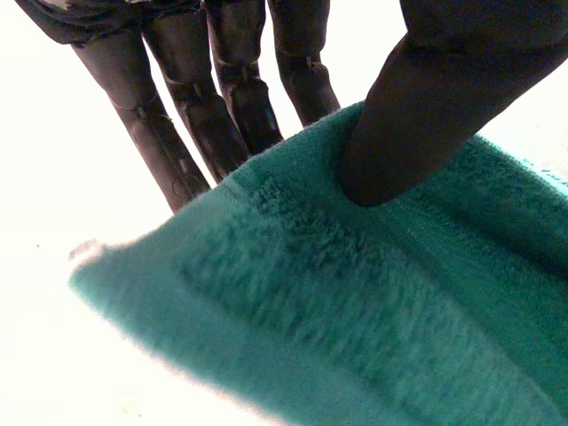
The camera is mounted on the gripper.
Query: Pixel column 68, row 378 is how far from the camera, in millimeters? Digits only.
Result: 592
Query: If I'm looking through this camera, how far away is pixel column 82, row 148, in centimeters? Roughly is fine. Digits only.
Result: 70
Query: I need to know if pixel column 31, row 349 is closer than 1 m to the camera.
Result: Yes.
